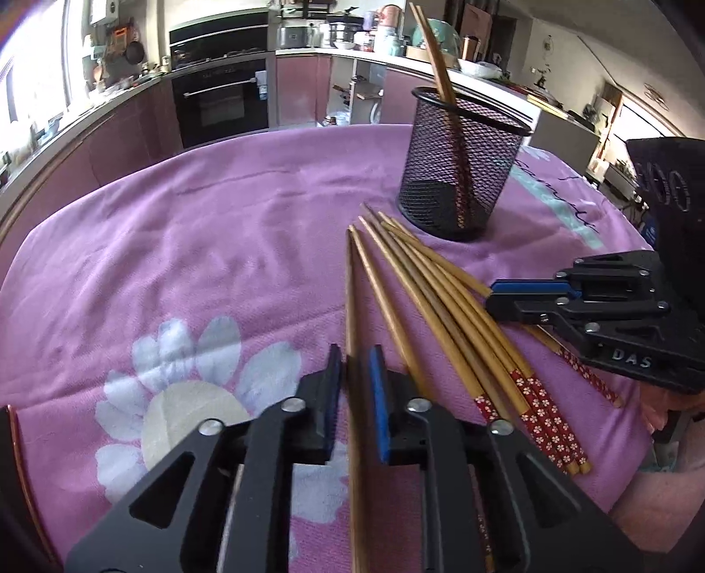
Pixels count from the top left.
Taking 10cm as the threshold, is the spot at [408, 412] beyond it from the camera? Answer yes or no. no
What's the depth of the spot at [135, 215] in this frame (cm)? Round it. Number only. 18
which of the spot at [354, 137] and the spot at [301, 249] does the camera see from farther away spot at [354, 137]
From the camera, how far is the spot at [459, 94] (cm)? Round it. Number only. 17
